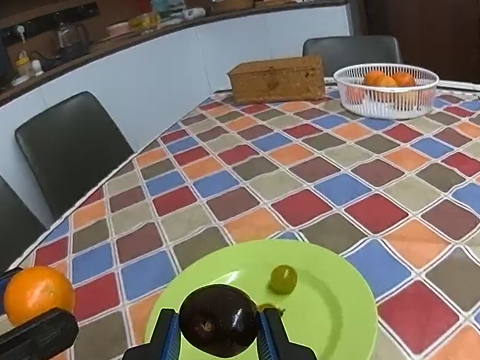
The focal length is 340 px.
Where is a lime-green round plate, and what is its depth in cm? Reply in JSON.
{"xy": [328, 315], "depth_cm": 30.0}
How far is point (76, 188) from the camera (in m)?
1.042
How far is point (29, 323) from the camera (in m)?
0.108
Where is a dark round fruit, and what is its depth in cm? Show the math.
Position in the image: (217, 318)
Endpoints: (207, 353), (230, 285)
Size in pixels = √((230 - 207)² + (353 - 285)²) = 72 px
Actual size ≈ 2.5 cm
Distance = focal length × actual size / size in pixels = 340 × 2.5 / 72 = 11.8 cm
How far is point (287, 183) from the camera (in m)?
0.515
